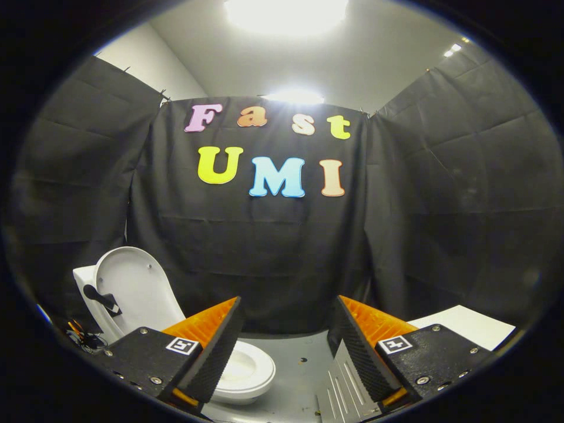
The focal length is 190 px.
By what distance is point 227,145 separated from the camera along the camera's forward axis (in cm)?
127.2

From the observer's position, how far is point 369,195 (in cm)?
115.9

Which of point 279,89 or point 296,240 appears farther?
point 279,89

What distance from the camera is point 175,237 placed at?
1090mm

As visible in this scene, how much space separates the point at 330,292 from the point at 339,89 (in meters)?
3.064

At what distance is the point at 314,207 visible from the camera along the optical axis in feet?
3.972

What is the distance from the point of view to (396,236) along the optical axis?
90.2 cm

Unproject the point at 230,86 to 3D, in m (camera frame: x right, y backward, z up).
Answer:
(-0.932, -2.587, 2.499)

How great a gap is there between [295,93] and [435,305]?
340.1 centimetres

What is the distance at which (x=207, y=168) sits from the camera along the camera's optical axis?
3.974ft

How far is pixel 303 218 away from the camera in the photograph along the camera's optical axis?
1186mm

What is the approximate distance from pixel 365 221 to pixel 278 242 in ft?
1.835

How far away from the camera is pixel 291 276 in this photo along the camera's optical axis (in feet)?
3.608

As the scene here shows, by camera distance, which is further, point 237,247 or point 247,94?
point 247,94

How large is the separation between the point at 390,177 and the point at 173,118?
172.8 centimetres

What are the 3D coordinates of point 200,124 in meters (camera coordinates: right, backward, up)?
(-0.664, -1.300, 0.798)

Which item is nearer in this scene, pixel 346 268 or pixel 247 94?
pixel 346 268

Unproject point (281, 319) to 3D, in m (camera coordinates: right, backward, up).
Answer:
(-0.012, -1.042, -0.780)

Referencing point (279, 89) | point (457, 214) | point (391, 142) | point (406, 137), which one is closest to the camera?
point (457, 214)

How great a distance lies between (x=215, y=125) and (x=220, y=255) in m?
1.105

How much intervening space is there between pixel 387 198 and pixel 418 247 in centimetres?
42.6

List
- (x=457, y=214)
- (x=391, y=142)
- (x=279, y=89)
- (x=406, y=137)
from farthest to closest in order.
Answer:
(x=279, y=89)
(x=391, y=142)
(x=406, y=137)
(x=457, y=214)

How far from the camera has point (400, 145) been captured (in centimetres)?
95.2
